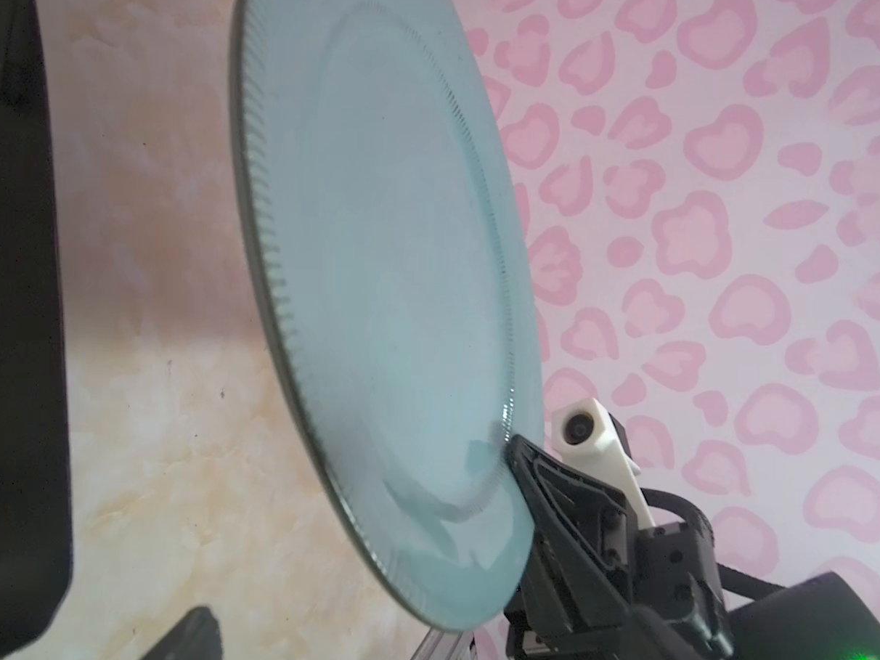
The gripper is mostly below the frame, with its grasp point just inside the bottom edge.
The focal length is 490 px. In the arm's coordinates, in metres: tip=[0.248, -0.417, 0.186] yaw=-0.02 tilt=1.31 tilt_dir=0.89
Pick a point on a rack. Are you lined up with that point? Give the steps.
Rack: pixel (6, 489)
Spot straight below the gripper: (36, 625)
Error right in the picture ≈ -0.010 m
Error up in the picture ≈ 0.034 m
Picture right, in the arm's axes = (cos(yaw), sin(yaw)) = (cos(-0.02), sin(-0.02)) = (1.000, -0.020)
Picture up, in the arm's axes = (-sin(yaw), cos(yaw)) = (0.020, 1.000)
Move = error right × picture right + error up × picture up = -0.010 × (1.000, -0.020) + 0.034 × (0.020, 1.000) = (-0.009, 0.034) m
Target = tip + move = (0.248, -0.417) + (-0.009, 0.034) = (0.239, -0.383) m
Distance to move = √((-0.009)² + 0.034²) = 0.035 m
Lined up (within 0.02 m)? 0.035 ≥ 0.02, so no
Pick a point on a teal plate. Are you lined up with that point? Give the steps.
Teal plate: pixel (373, 181)
Spot straight below the gripper: (36, 625)
Error right in the picture ≈ -0.001 m
Error up in the picture ≈ 0.108 m
Picture right, in the arm's axes = (cos(yaw), sin(yaw)) = (cos(-0.02), sin(-0.02)) = (1.000, -0.020)
Picture up, in the arm's axes = (-sin(yaw), cos(yaw)) = (0.020, 1.000)
Move = error right × picture right + error up × picture up = -0.001 × (1.000, -0.020) + 0.108 × (0.020, 1.000) = (0.001, 0.108) m
Target = tip + move = (0.248, -0.417) + (0.001, 0.108) = (0.249, -0.309) m
Distance to move = √(0.001² + 0.108²) = 0.108 m
Lined up (within 0.02 m)? 0.108 ≥ 0.02, so no
